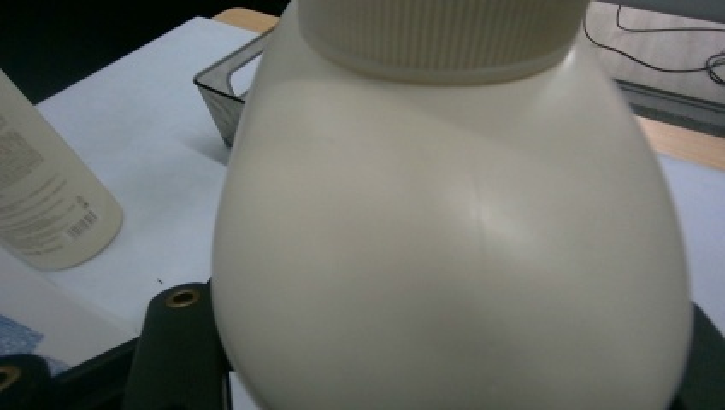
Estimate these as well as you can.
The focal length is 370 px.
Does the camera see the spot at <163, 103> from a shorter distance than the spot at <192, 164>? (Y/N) N
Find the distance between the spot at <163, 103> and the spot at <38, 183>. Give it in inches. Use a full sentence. The spot at <163, 103> and the spot at <38, 183> are 8.5 in apart.
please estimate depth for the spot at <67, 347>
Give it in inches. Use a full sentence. The spot at <67, 347> appears at a camera distance of 10.2 in.
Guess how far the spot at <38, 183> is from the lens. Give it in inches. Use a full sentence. The distance between the lens and the spot at <38, 183> is 9.8 in.
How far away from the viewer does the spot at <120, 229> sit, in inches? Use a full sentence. Measured from the camera, the spot at <120, 229> is 12.7 in away.
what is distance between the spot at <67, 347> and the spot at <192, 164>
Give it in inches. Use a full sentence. The straight-line distance between the spot at <67, 347> and the spot at <192, 164> is 7.2 in.
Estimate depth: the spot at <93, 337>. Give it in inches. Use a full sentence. Along the camera's viewing axis, the spot at <93, 337> is 10.4 in out.
